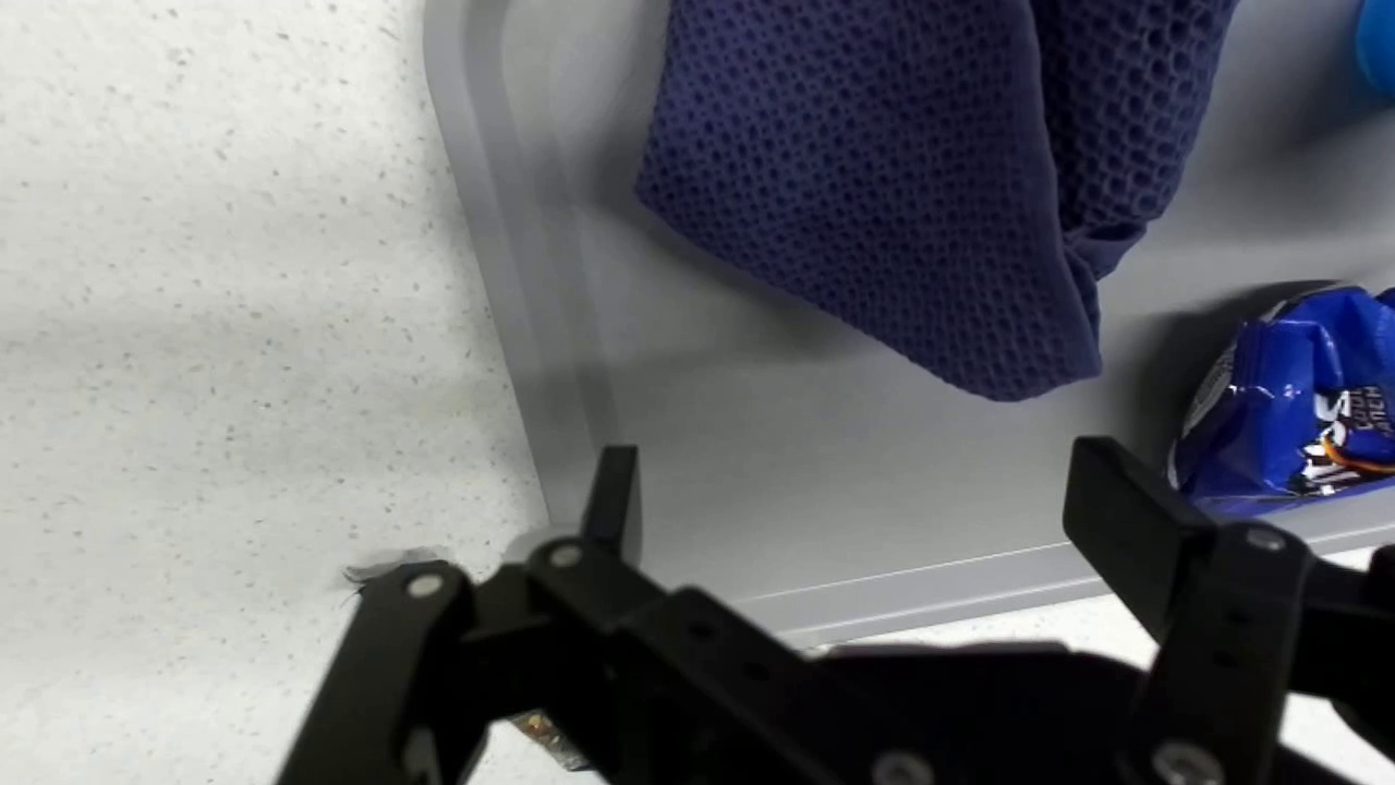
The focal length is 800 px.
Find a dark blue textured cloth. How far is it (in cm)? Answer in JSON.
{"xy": [871, 173], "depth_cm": 22.6}
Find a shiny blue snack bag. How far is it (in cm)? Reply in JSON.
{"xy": [1298, 415], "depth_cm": 27.9}
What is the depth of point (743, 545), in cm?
34.3
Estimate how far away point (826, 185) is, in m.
0.229
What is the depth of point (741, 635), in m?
0.088
